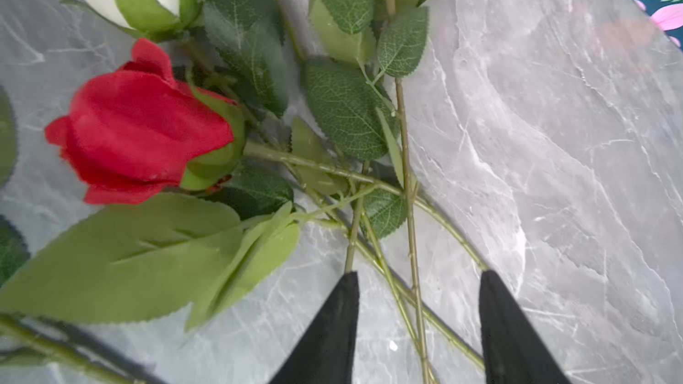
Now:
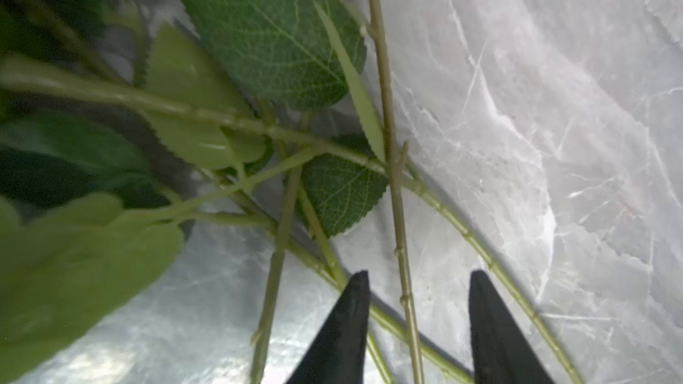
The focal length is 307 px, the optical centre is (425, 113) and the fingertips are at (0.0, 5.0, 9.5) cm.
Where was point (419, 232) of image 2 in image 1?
[430, 241]
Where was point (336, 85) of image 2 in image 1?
[384, 145]
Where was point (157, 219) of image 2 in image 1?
[291, 221]
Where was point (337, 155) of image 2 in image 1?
[385, 189]
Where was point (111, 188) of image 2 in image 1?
[267, 205]
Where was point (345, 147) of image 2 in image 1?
[389, 184]
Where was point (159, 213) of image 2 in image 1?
[294, 219]
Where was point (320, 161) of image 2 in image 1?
[374, 192]
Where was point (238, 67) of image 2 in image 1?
[334, 136]
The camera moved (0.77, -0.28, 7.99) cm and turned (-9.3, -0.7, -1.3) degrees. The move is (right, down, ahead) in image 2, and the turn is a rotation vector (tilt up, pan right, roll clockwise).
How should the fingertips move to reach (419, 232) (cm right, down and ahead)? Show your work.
Match in image 1: (430, 241)
Lens distortion: small, but non-square pixels can throw off triangulation
Estimated depth ≈ 13.4 cm
Right of the camera ≈ -0.3 cm
Down from the camera ≈ 4.9 cm
From the fingertips = (right, down, depth) − fingertips = (-0.3, 4.9, 13.4) − (0.0, 5.0, 9.5) = (-0.3, -0.1, 3.9) cm
Between the fingers? no
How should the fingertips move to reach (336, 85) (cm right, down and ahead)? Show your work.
Match in image 1: (384, 145)
Lens distortion: small
Corrected for the turn = (384, 145) rotated by (9.3, 0.7, 1.3) degrees = (388, 94)
Parallax in x = 388 − 336 = 52 px
Pixels from centre = 388 − 425 = -37 px
Depth = (focal length × move right − pixels from centre × move ahead) / parallax = (307 × 0.77 − (-37) × 7.99) / 52 = (236.39 − (-295.63)) / 52 = 532.02 / 52 = 10.2 cm
Right of the camera = (x − centre x) × depth / focal length = (336 − 425) × 10.2 / 307 = -3.0 cm
Down from the camera = (y − centre y) × depth / focal length = (85 − 113) × 10.2 / 307 = -0.9 cm
From the fingertips = (right, down, depth) − fingertips = (-3.0, -0.9, 10.2) − (0.0, 5.0, 9.5) = (-3.0, -5.9, 0.7) cm
Between the fingers? no
